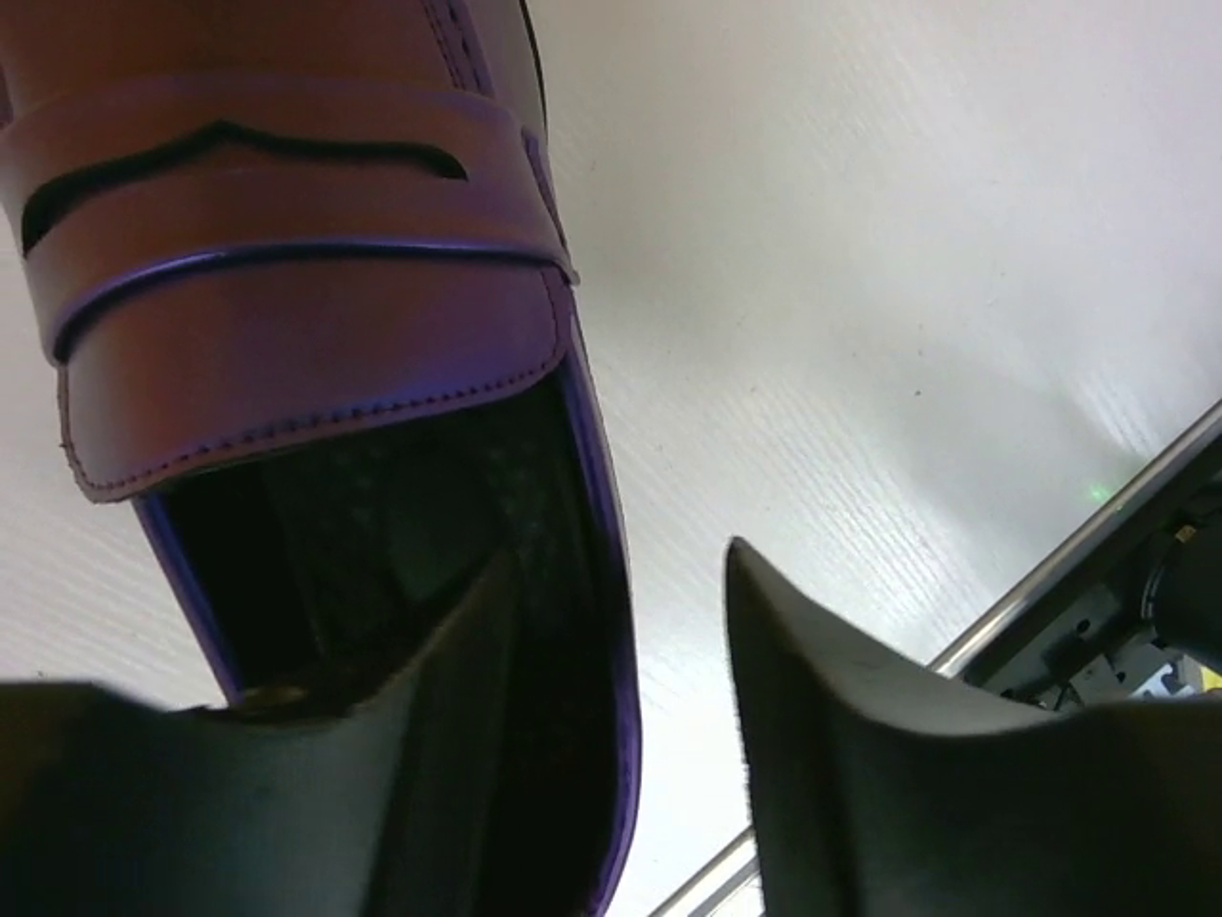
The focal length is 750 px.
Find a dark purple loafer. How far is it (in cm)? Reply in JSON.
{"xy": [287, 224], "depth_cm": 10.3}
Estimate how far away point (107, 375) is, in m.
0.10
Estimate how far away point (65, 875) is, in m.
0.04
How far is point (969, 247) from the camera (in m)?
0.23
